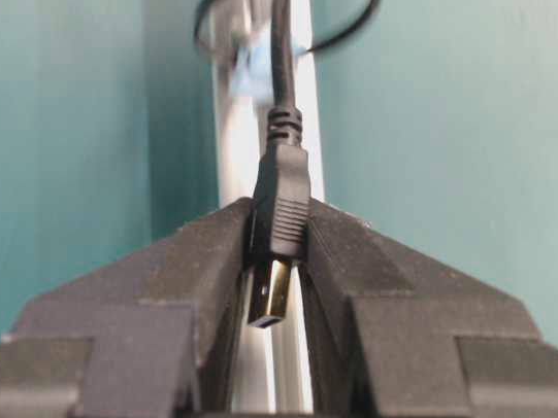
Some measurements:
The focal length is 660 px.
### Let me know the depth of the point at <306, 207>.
136 millimeters

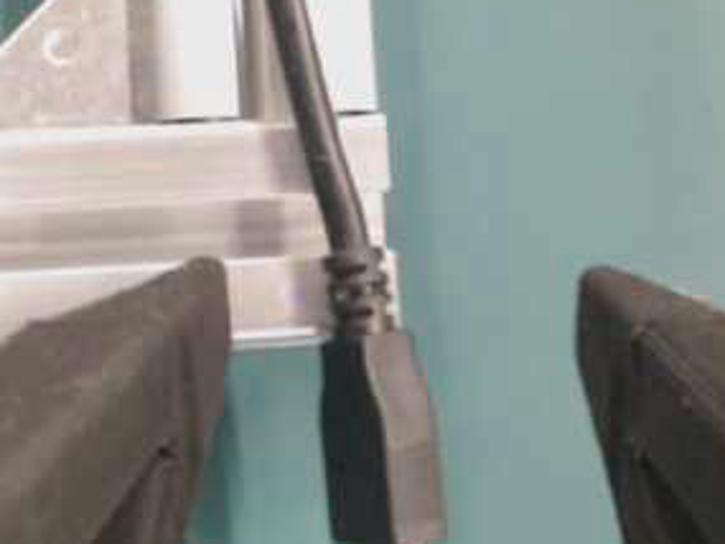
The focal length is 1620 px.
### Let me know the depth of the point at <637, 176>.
249 millimeters

